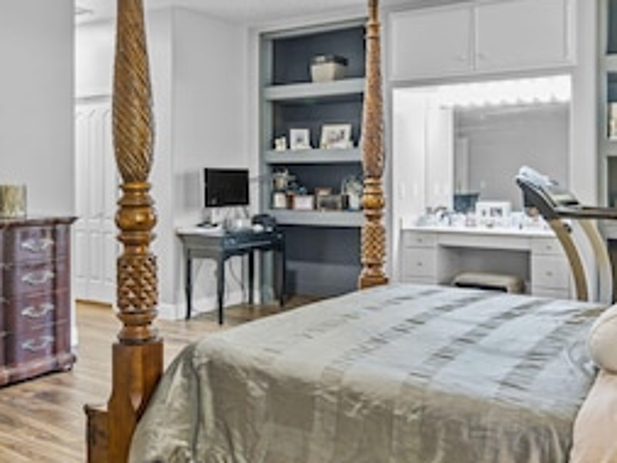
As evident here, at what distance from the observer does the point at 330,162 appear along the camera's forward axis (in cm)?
627

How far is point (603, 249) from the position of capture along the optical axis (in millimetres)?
4136

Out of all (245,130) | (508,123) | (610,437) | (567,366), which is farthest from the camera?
(245,130)

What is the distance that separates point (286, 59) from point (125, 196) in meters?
4.51

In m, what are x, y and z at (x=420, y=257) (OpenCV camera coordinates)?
(0.91, 0.19, 5.37)

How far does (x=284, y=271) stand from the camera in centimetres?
633

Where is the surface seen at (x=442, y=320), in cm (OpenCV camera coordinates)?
(51, 33, 256)

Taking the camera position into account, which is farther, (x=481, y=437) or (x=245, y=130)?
(x=245, y=130)

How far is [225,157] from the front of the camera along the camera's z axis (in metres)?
6.27

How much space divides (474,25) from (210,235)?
8.65 feet

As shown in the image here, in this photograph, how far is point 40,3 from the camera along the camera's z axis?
14.9 ft

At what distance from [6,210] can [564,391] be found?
3.51 meters

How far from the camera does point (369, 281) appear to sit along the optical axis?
357cm

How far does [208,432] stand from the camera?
7.16ft

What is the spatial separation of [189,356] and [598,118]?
11.6 feet

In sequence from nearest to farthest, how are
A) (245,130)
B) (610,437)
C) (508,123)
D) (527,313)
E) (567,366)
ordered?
1. (610,437)
2. (567,366)
3. (527,313)
4. (508,123)
5. (245,130)

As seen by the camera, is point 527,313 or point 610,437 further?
point 527,313

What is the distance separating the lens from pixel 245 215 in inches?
252

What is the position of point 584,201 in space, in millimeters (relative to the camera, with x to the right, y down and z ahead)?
(1923, -222, 4605)

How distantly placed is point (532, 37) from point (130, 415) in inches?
151

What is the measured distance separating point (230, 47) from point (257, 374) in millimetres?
4694

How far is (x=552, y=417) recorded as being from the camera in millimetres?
1635

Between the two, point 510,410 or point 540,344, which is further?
point 540,344
